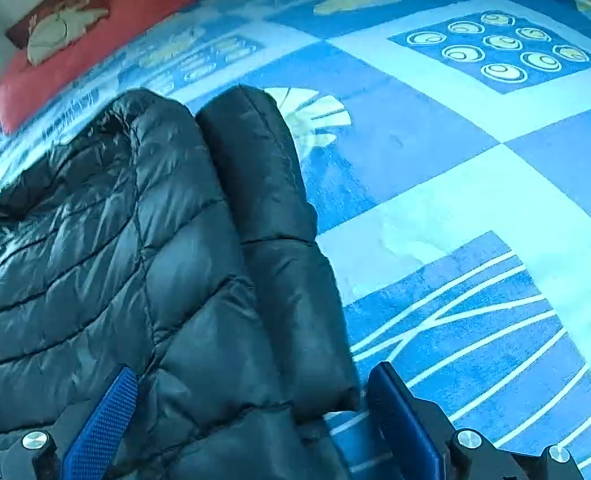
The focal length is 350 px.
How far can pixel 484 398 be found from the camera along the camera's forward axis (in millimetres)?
94

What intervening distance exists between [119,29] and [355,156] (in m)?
1.086

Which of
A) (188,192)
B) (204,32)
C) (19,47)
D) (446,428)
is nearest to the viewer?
(446,428)

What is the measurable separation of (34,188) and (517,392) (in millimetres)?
343

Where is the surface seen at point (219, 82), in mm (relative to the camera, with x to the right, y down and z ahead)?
(-70, -158, 314)

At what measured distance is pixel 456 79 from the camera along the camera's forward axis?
0.675ft

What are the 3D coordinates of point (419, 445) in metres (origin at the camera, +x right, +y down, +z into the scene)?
(0.032, 0.049, 0.070)

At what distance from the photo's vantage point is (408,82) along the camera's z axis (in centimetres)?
21.8

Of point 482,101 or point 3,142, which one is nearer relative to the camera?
point 482,101

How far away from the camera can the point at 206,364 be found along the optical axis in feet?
0.319

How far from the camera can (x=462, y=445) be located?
64mm

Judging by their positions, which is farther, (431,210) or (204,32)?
(204,32)

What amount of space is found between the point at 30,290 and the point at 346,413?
19.2 cm

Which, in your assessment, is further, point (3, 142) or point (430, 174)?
point (3, 142)

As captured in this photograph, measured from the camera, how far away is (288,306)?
0.350 ft

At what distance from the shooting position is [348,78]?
9.63 inches

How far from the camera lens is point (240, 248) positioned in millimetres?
123

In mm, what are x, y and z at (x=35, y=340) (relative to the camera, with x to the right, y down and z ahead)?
(-139, 51, 143)

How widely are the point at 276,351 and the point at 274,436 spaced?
1.02 inches

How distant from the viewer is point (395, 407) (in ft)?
0.286

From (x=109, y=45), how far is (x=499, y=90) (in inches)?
42.90

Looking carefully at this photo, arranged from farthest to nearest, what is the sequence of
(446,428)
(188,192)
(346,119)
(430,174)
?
(346,119) → (430,174) → (188,192) → (446,428)

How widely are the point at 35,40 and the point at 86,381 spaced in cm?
130.7
